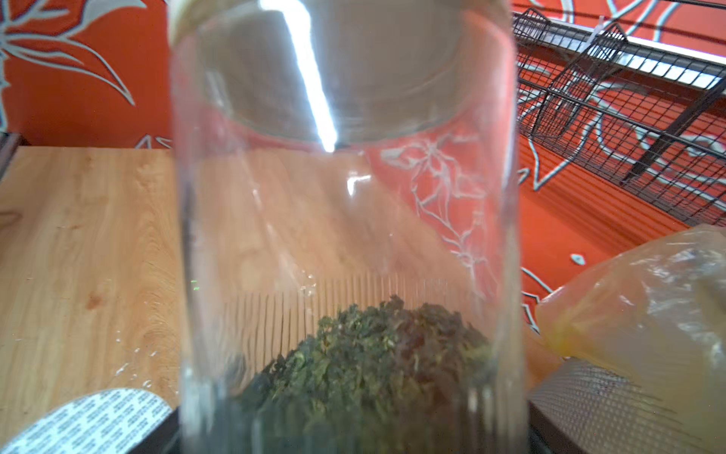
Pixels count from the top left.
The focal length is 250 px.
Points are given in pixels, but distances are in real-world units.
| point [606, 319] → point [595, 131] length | 370 millimeters |
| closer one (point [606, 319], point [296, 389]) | point [296, 389] |
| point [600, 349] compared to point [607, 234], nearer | point [600, 349] |
